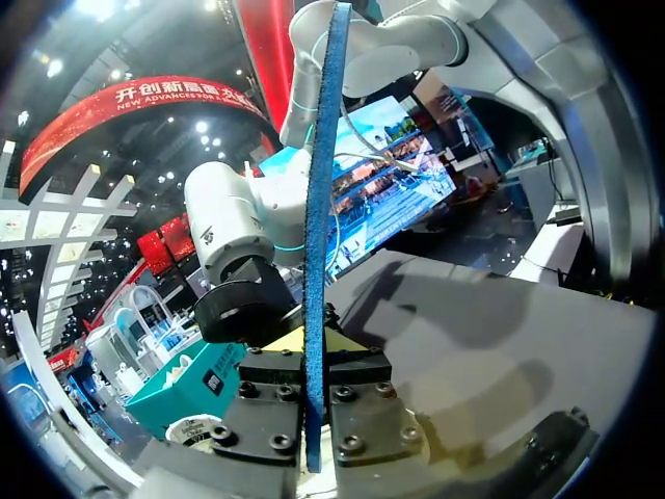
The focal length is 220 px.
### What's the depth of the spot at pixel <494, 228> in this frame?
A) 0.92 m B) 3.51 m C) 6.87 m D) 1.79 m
D

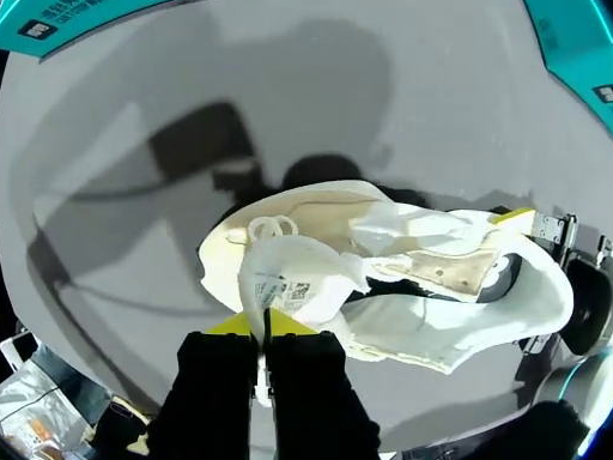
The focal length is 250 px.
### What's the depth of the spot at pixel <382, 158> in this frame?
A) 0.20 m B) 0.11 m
A

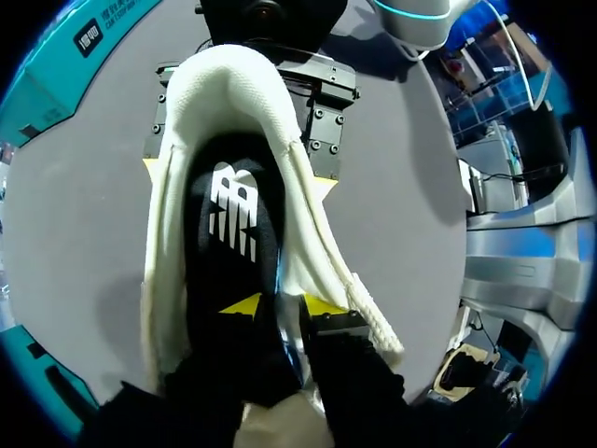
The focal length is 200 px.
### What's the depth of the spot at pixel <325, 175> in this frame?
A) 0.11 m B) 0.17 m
A

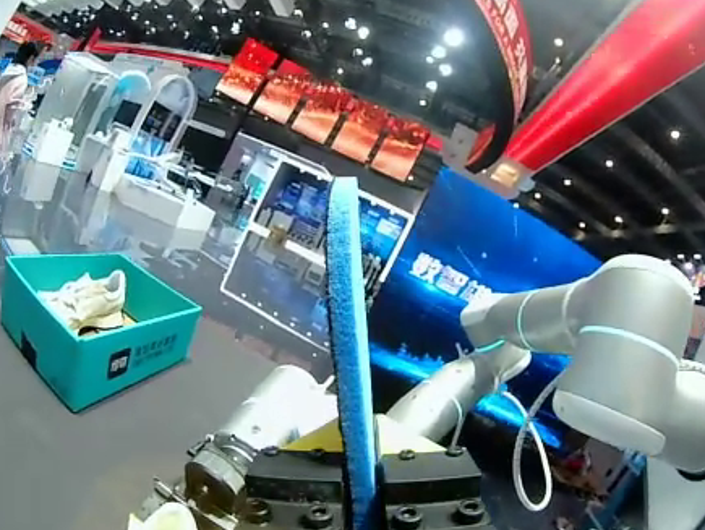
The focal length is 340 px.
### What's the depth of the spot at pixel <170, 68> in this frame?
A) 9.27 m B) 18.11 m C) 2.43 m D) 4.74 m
D

